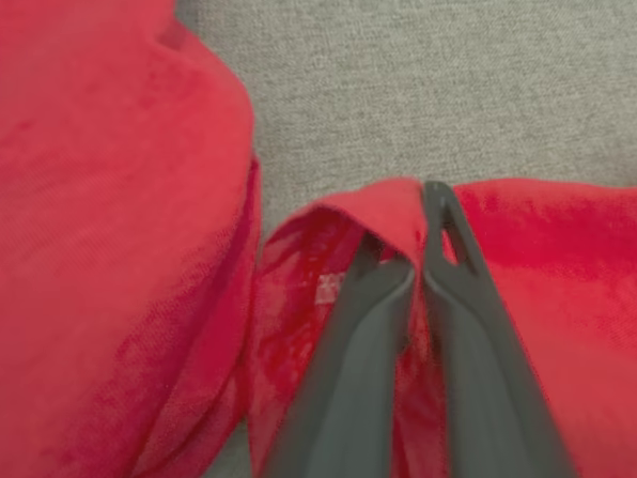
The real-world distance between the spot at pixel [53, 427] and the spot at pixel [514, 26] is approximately 15 cm.
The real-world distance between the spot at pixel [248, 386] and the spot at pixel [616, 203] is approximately 9 cm.
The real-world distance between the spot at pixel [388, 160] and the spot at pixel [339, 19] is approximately 5 cm.
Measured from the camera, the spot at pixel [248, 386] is 11 cm away.
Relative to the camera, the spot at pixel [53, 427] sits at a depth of 9 cm.
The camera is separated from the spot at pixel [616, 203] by 11 cm.
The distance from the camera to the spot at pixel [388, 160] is 13 cm.
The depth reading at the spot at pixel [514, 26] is 15 cm.
